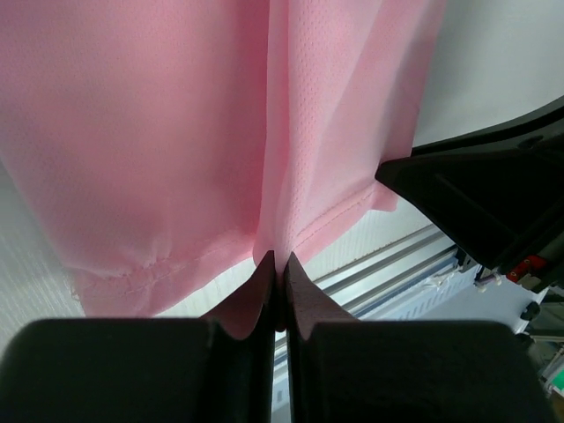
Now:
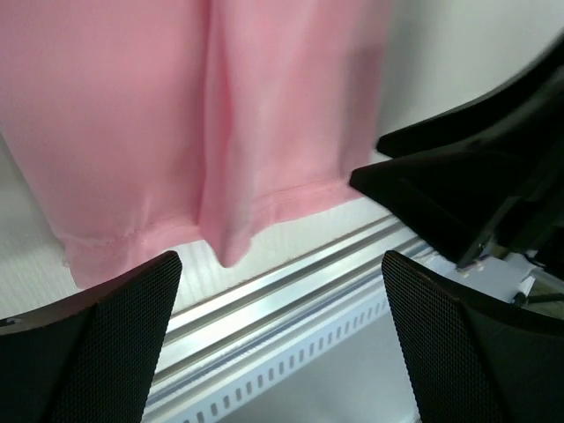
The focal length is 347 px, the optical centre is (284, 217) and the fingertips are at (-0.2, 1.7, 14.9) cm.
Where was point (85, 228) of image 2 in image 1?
[98, 258]
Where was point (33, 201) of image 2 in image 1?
[33, 228]
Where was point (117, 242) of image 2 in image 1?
[135, 274]
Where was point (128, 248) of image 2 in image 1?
[147, 281]
